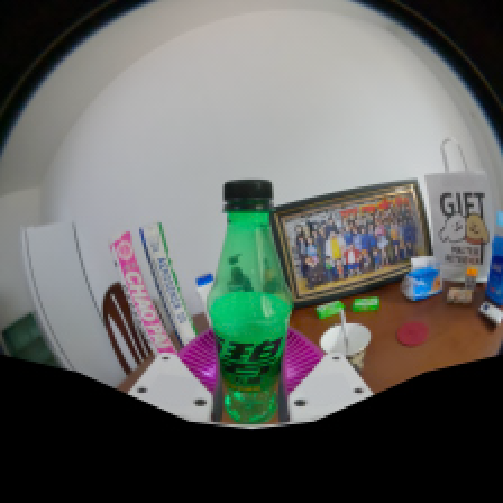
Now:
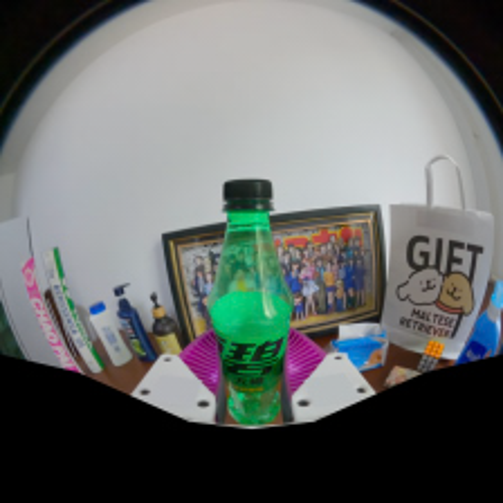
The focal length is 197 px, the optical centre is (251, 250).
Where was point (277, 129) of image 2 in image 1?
[338, 127]
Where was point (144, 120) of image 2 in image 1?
[224, 119]
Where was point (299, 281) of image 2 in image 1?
[375, 237]
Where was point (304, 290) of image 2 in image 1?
[379, 244]
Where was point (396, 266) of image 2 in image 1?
[435, 216]
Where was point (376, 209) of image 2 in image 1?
[414, 182]
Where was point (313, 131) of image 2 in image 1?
[362, 128]
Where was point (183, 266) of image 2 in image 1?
[286, 234]
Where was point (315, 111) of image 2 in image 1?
[360, 112]
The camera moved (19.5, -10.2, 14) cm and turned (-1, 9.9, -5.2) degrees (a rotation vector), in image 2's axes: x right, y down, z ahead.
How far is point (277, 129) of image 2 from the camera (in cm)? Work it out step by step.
In image 1: (338, 127)
Lens distortion: too large to triangulate
Depth ~ 49.0 cm
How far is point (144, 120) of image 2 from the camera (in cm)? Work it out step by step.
In image 1: (224, 119)
Lens distortion: too large to triangulate
Depth ~ 47.8 cm
